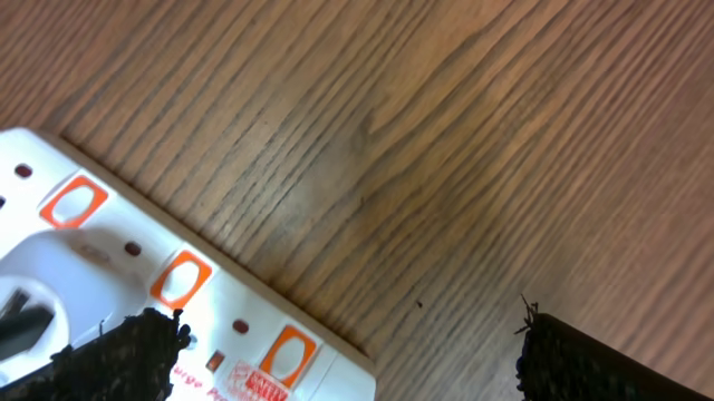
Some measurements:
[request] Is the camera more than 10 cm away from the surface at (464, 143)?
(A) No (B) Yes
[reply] B
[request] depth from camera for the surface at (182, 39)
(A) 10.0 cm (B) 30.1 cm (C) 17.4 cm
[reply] C
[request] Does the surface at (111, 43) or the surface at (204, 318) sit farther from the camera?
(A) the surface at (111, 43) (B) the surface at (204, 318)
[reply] A
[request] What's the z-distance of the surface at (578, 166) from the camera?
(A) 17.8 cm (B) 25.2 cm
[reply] A
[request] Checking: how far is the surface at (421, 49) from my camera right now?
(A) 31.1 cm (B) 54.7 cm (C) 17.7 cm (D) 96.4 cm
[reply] C
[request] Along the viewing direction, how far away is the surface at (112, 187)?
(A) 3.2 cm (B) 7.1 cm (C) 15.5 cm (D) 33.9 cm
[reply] C
